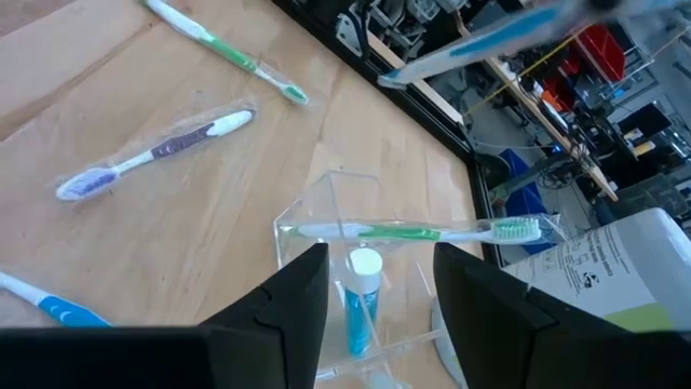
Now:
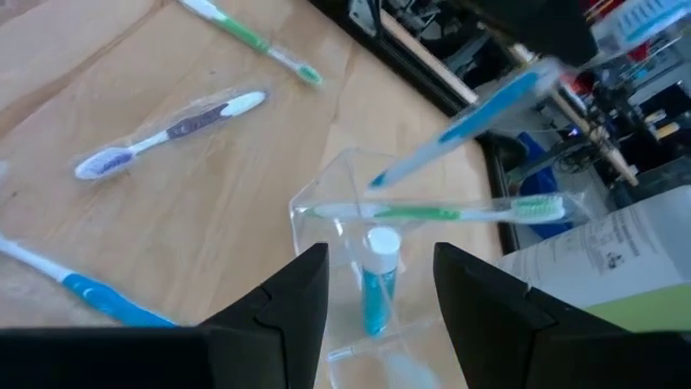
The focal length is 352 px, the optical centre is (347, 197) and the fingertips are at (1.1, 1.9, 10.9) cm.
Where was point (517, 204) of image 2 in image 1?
[496, 225]
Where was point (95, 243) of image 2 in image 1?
[74, 265]
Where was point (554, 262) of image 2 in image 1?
[533, 280]
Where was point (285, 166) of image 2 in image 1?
[270, 186]
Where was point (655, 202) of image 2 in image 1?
[627, 224]
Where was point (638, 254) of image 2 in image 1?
[612, 274]
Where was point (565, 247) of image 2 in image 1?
[544, 266]
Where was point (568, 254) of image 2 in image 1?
[547, 273]
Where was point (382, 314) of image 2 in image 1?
[365, 335]
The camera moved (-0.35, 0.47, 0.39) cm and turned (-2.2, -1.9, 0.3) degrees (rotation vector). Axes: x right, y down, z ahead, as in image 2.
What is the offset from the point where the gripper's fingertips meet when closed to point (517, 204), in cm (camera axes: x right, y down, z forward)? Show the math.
In image 1: (496, 225)
Lens distortion: small
Corrected for the turn = (496, 225) rotated by (2.2, 1.9, -0.3) degrees = (510, 211)
Parallax in x = 510 − 517 = -7 px, too small to triangulate
Estimated depth ≈ 22.5 cm
Right of the camera = (x − centre x) × depth ÷ focal length = (517 − 347) × 22.5 ÷ 352 = 10.9 cm
Down from the camera = (y − centre y) × depth ÷ focal length = (204 − 197) × 22.5 ÷ 352 = 0.4 cm
From the fingertips = (right, down, depth) − fingertips = (10.9, 0.4, 22.5) − (1.1, 1.9, 10.9) = (9.8, -1.5, 11.6) cm
Between the fingers? no
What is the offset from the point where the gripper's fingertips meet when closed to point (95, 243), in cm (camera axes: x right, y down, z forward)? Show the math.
In image 1: (74, 265)
Lens distortion: small
Corrected for the turn = (74, 265) rotated by (2.2, 1.9, -0.3) degrees = (94, 251)
Parallax in y = 251 − 243 = 8 px, too small to triangulate
Estimated depth ≈ 18.8 cm
Right of the camera = (x − centre x) × depth ÷ focal length = (95 − 347) × 18.8 ÷ 352 = -13.5 cm
Down from the camera = (y − centre y) × depth ÷ focal length = (243 − 197) × 18.8 ÷ 352 = 2.5 cm
From the fingertips = (right, down, depth) − fingertips = (-13.5, 2.5, 18.8) − (1.1, 1.9, 10.9) = (-14.6, 0.6, 7.9) cm
Between the fingers? no
